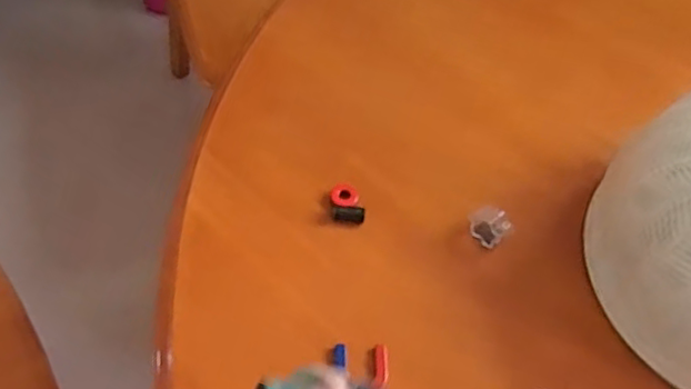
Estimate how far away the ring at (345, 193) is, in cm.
56.2
